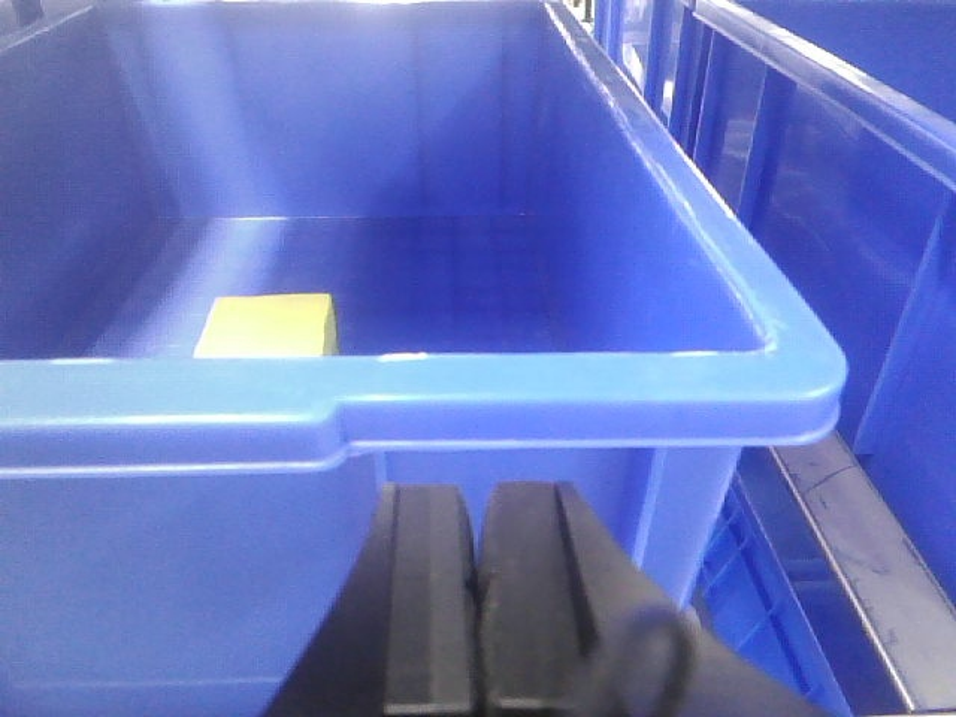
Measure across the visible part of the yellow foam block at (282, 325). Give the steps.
Physical span ≈ 6.4 cm
Opposite edges: (205, 325), (336, 325)
Span in the image = 336 - 205 = 131 px
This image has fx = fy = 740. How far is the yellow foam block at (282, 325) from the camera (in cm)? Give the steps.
Depth = focal length × physical span / span in the image = 740 × 6.4 / 131 = 36.2 cm
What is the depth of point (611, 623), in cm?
7.8
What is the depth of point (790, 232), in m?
0.415
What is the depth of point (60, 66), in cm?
45.6
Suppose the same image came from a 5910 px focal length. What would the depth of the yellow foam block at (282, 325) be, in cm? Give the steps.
Depth = focal length × physical span / span in the image = 5910 × 6.4 / 131 = 288.7 cm
